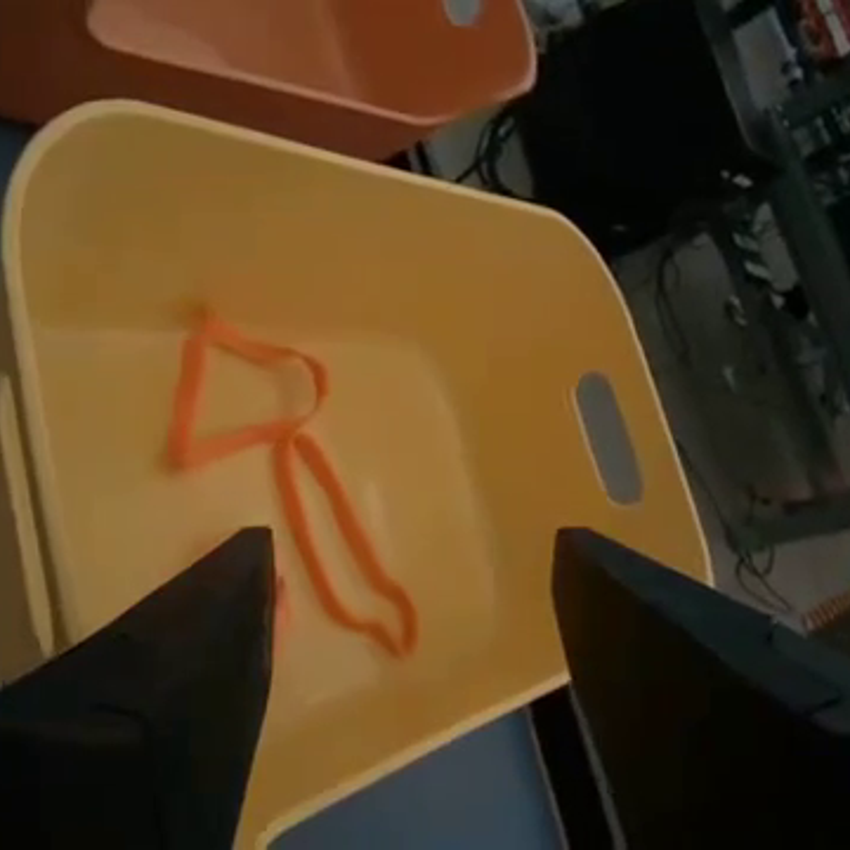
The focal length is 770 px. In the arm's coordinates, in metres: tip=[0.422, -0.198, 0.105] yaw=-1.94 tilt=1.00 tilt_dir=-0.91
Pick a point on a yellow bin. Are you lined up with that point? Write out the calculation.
Yellow bin: at (419, 279)
Spot straight below the gripper: (107, 656)
Gap right in the picture ≈ 0.072 m
Gap up in the picture ≈ 0.122 m
Picture right, in the arm's axes = (cos(yaw), sin(yaw)) = (cos(-1.94), sin(-1.94)) = (-0.361, -0.933)
Picture up, in the arm's axes = (-sin(yaw), cos(yaw)) = (0.933, -0.361)
Move = gap right * picture right + gap up * picture up = 0.072 * (-0.361, -0.933) + 0.122 * (0.933, -0.361) = (0.088, -0.111) m
New position = tip + move = (0.422, -0.198) + (0.088, -0.111) = (0.510, -0.309) m
Length of the move = sqrt(0.088^2 + (-0.111)^2) = 0.142 m
Lined up (within 0.02 m)? 0.142 >= 0.02, so no
